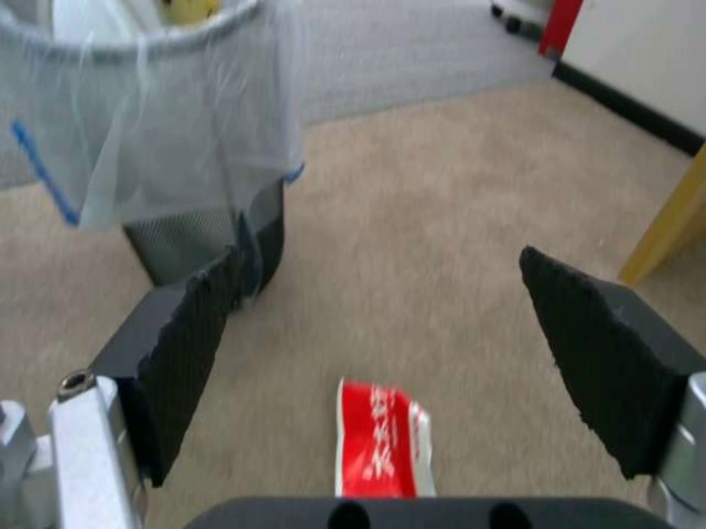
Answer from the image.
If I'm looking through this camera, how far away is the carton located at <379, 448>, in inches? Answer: 14.6 in
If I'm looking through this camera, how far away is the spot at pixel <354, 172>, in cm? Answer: 71.8 cm
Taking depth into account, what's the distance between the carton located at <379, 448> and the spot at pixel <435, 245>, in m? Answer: 0.320 m
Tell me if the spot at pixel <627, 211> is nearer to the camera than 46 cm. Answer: no
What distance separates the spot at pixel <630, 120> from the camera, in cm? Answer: 111.3 cm
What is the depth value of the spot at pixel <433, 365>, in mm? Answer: 471 mm
